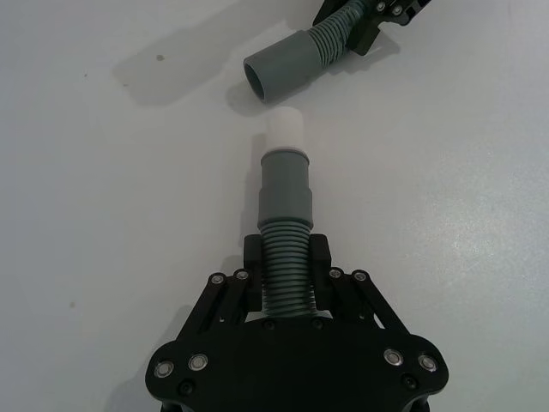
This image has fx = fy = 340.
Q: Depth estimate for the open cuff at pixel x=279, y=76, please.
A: about 7.9in
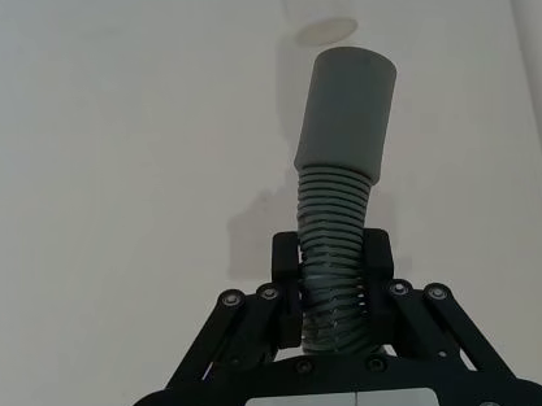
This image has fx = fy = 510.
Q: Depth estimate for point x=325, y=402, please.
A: about 4.1in
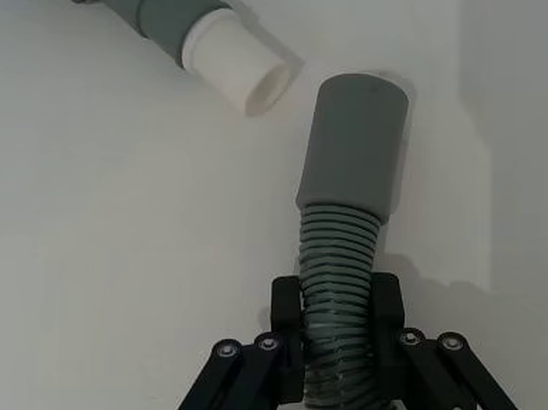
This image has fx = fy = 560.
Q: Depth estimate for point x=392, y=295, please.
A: about 6.3in
